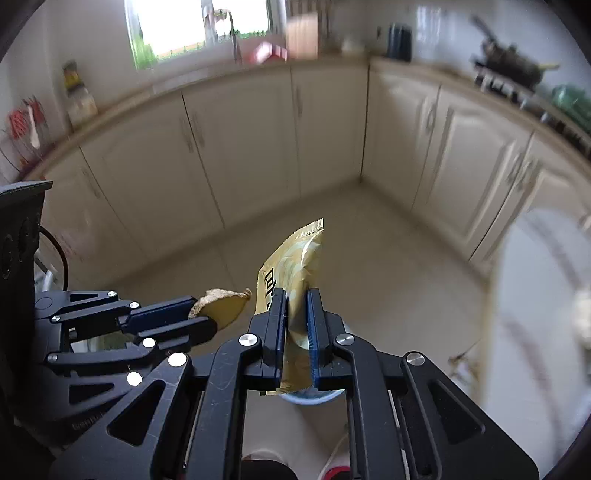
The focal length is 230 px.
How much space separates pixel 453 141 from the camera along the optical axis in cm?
65.4

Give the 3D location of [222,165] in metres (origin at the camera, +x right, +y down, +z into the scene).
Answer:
(-0.281, -0.289, 0.825)

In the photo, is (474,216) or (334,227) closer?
(474,216)

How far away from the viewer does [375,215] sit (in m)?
1.16

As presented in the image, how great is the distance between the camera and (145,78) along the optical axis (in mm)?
775

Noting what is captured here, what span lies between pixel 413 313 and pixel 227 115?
3.288ft

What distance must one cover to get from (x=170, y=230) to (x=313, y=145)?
740 mm

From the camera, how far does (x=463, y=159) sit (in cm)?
65.1

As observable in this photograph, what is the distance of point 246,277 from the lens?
3.046ft

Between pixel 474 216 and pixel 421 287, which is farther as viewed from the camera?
pixel 421 287

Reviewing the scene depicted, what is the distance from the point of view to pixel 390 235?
106.1cm

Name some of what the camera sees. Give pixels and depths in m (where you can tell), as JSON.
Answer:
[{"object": "yellow snack packet", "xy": [296, 265], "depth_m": 0.125}, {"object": "white marble table", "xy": [537, 314]}]

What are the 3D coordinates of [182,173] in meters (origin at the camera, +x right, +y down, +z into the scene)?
(-0.416, -0.247, 0.755)

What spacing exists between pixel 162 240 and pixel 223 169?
0.41 m

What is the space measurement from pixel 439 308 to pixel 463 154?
0.60m

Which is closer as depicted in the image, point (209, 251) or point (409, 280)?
point (409, 280)

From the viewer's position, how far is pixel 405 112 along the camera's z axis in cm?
78.8

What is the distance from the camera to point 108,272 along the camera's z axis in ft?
2.67
